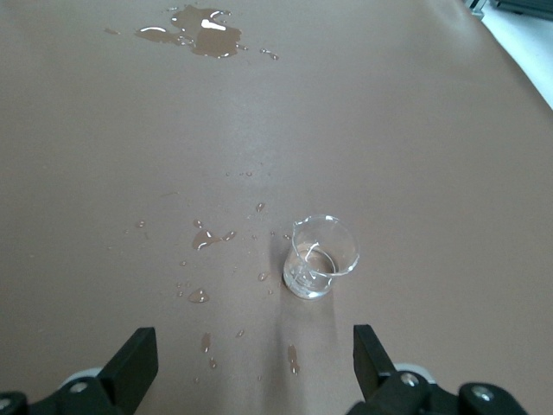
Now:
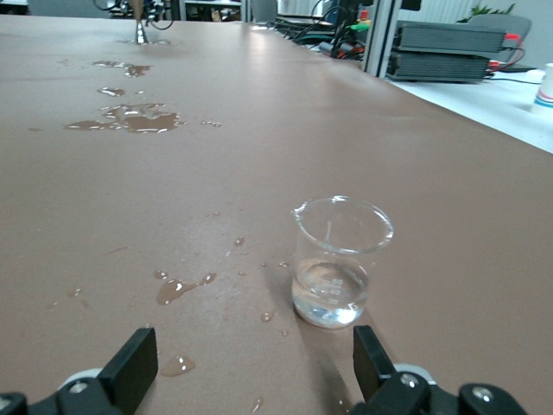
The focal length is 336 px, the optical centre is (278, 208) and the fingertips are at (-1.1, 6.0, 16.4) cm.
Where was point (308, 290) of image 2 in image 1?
[293, 271]
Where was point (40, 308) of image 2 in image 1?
[117, 232]
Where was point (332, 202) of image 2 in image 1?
[324, 221]
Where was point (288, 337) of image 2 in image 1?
[271, 295]
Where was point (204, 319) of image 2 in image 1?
[220, 267]
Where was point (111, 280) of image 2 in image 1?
[164, 220]
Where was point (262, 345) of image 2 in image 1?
[253, 296]
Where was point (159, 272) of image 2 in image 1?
[197, 221]
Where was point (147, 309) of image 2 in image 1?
[185, 250]
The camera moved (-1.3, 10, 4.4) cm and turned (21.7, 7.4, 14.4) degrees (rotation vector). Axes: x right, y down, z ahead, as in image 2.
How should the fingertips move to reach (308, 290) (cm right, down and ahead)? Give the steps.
Match in image 1: (293, 271)
Lens distortion: small
Without the rotation = (293, 271) rotated by (-21.7, -7.4, -14.4) degrees = (284, 418)
Shift in y = 418 - 290 = 128 px
Pixels from centre = 418 - 208 = 210 px
Depth = (focal length · move down - pixels from centre · move ahead) / shift = (336 · 10 - 210 · 4.4) / 128 = (3360 - 924) / 128 = 2436 / 128 = 19.0 cm
Right of the camera = (x - centre x) · depth / focal length = (308 - 278) · 19.0 / 336 = 1.7 cm
Down from the camera = (y - centre y) · depth / focal length = (290 - 208) · 19.0 / 336 = 4.6 cm
Offset = (right, down, depth) - fingertips = (1.7, 4.6, 19.0) - (-1.1, 6.0, 16.4) = (2.8, -1.4, 2.6) cm
Is that point where the fingertips would close? no
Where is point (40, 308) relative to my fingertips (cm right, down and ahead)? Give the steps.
Match in image 1: (117, 232)
Lens distortion: small
Without the rotation = (117, 232) rotated by (-21.7, -7.4, -14.4) degrees = (64, 435)
Shift in y = 435 - 308 = 127 px
Pixels from centre = 435 - 208 = 227 px
Depth = (focal length · move down - pixels from centre · move ahead) / shift = (336 · 10 - 227 · 4.4) / 127 = (3360 - 998.8) / 127 = 2361.2 / 127 = 18.6 cm
Right of the camera ≈ -13.4 cm
Down from the camera ≈ 5.6 cm
Offset = (right, down, depth) - fingertips = (-13.4, 5.6, 18.6) - (-1.1, 6.0, 16.4) = (-12.3, -0.4, 2.2) cm
Is that point where the fingertips would close? no
